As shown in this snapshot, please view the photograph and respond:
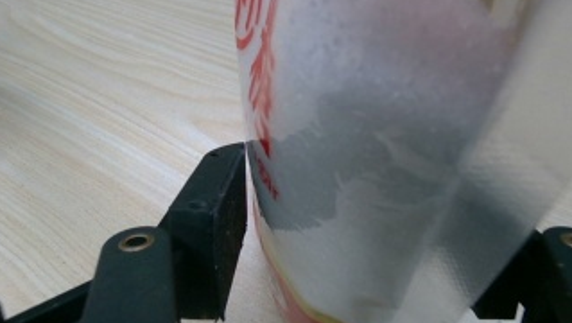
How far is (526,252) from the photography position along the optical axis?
0.232 feet

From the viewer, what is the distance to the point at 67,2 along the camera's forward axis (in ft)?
1.054

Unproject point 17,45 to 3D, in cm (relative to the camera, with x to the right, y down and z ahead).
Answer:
(-19.0, -8.2, 27.8)

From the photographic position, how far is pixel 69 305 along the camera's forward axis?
0.066 metres

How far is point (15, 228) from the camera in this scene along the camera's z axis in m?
0.176

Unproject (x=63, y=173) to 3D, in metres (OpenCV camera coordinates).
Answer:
(-0.110, 0.006, 0.197)

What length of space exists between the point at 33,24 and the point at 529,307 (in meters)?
0.354

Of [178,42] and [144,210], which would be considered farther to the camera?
[178,42]

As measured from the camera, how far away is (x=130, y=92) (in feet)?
0.784

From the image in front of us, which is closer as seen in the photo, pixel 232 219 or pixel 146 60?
pixel 232 219

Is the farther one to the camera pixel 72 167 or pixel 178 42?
pixel 178 42

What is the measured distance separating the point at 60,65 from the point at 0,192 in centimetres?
10.7

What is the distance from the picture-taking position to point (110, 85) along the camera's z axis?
244mm

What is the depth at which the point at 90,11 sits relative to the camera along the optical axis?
30.9 centimetres

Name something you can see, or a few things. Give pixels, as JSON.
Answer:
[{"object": "bag", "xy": [388, 96]}]

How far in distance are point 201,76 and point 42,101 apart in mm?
94

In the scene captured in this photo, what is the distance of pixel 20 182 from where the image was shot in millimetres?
194

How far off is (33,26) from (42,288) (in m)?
0.228
